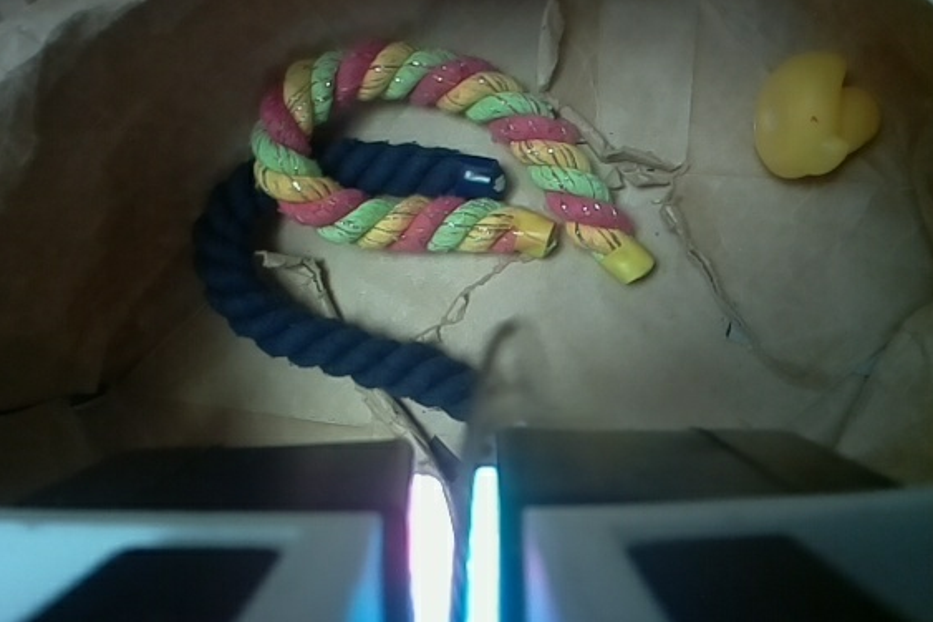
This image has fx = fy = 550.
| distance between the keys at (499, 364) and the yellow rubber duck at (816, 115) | 11.6 cm |
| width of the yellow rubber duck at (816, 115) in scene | 3.1 cm |
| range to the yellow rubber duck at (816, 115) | 14.0 cm |
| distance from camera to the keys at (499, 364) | 18.2 cm |
